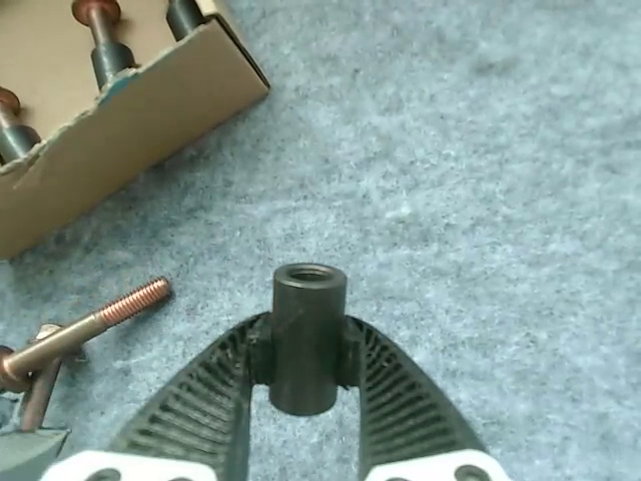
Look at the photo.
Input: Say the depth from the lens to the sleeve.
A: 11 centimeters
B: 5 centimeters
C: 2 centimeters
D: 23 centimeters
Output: A
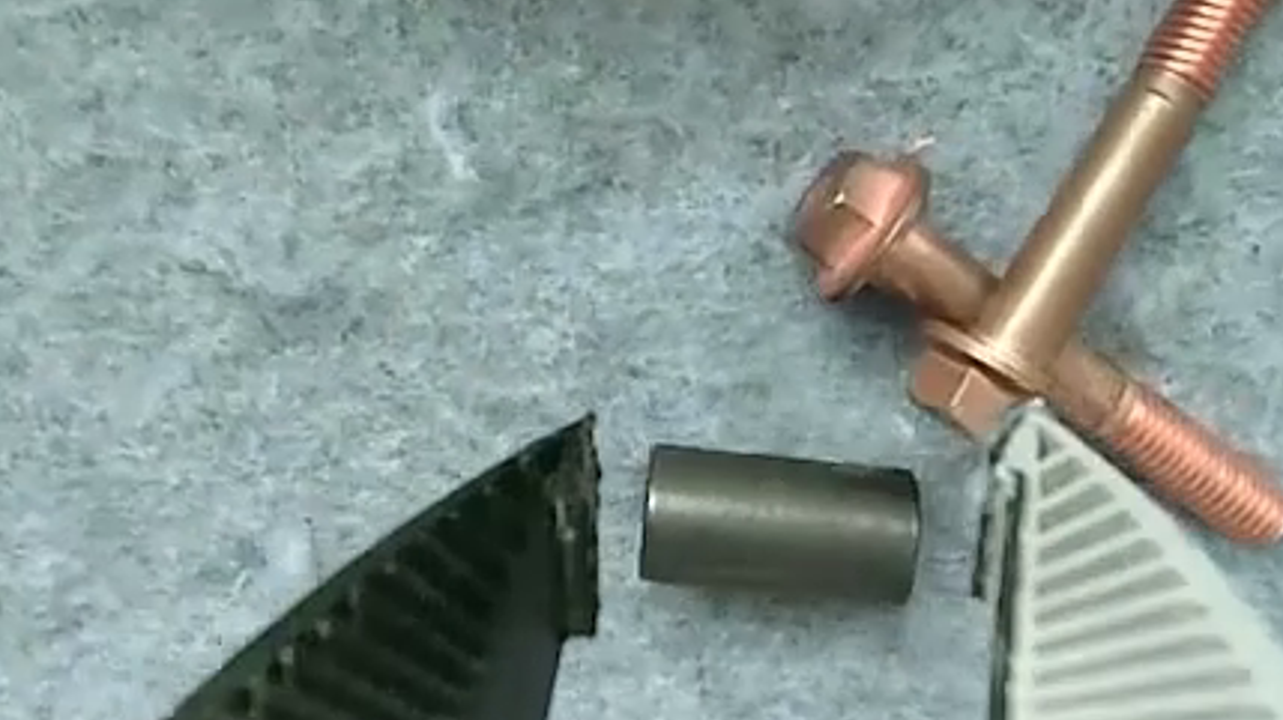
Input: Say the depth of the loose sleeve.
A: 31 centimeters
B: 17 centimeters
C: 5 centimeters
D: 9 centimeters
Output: B
